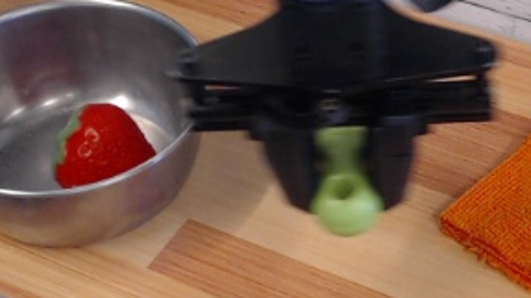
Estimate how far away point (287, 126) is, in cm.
36.4
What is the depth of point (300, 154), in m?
0.374
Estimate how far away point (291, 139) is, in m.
0.368
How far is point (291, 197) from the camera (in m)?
0.394
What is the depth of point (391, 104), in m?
0.364
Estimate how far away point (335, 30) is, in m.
0.335
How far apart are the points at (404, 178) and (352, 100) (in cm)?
3.5
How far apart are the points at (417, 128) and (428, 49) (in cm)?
2.6
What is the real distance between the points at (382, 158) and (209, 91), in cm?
6.1
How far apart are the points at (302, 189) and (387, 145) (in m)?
0.038
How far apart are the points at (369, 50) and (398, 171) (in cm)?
5.5
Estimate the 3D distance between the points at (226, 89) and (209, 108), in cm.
0.9
